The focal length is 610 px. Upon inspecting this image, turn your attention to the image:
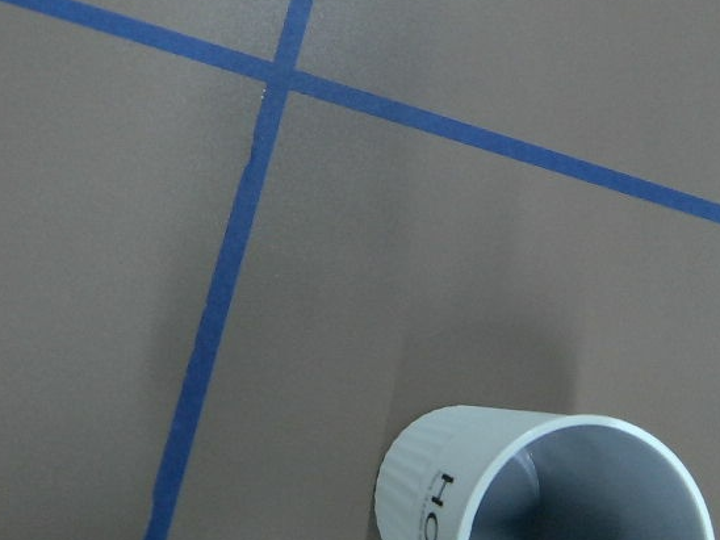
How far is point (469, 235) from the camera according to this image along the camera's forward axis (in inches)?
11.12

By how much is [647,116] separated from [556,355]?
0.439ft

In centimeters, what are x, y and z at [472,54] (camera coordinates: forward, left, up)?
(29.6, -5.4, 10.4)

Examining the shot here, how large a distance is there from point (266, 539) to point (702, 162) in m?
0.280

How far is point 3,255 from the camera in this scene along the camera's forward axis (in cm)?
23.7

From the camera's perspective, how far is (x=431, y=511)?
0.189 meters

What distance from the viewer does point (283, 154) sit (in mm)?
268

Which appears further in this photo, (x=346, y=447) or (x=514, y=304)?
(x=514, y=304)

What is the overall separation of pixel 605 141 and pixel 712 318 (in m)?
0.103

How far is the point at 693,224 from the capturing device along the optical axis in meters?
0.311

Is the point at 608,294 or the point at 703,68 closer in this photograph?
the point at 608,294

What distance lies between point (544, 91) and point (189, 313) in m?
0.200

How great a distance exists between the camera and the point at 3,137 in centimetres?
24.3

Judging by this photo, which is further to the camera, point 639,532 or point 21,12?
point 21,12

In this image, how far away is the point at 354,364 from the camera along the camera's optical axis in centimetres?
26.2

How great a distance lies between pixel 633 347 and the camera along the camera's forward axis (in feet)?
0.963

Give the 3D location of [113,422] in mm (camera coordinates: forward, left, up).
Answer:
(237, 97, -60)

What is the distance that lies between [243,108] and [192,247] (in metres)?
0.066

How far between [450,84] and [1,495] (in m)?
0.257

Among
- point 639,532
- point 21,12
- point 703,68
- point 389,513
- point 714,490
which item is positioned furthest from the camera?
point 703,68

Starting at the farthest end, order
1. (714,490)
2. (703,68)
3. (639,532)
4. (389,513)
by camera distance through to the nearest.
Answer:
(703,68)
(714,490)
(389,513)
(639,532)

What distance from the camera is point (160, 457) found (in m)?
0.239

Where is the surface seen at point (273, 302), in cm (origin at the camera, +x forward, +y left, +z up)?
(25.8, 3.7, -1.4)
